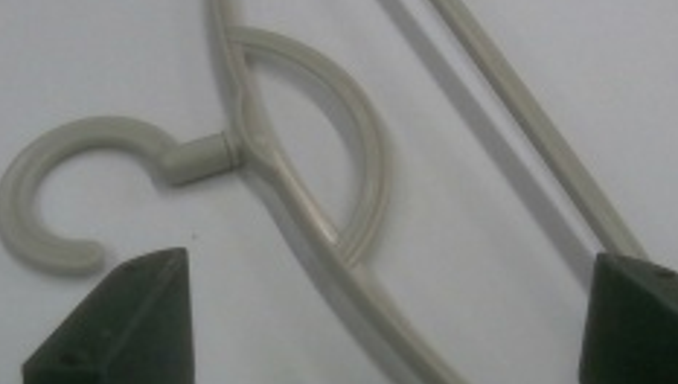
Tell me the distance between the spot at (487,350) and the spot at (388,13). I need it in cm. 16.1 centimeters
How far into the scene is the spot at (487,350), counting from the camera (cm)? 19.9 centimeters
What's the camera's distance to the spot at (88,240) (cm)? 20.9 centimeters
Estimate the distance from the camera to the spot at (388,13). I need it in cm. 29.1 centimeters
Is the spot at (161,167) less than 40 centimeters away from where the picture was taken? yes
Which is farther out, the spot at (458,292) or the spot at (135,13)? the spot at (135,13)
Find the depth of the spot at (222,170). I need it in cm. 22.8 centimeters
